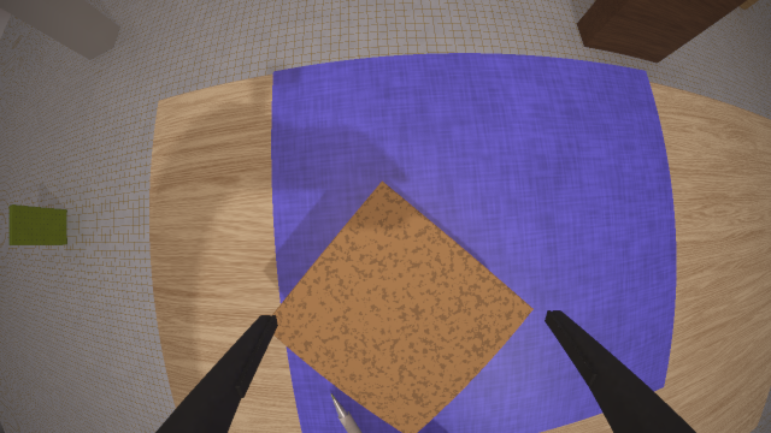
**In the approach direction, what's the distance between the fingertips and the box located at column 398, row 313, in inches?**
3 in in the pointing direction.

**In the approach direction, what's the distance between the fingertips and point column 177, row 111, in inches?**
8 in in the pointing direction.

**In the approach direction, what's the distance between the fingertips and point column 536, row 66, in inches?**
8 in in the pointing direction.

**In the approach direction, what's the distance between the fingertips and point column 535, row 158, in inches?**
7 in in the pointing direction.

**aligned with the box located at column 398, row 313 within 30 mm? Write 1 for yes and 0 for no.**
0

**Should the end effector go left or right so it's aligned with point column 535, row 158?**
Pretty sure it's right.

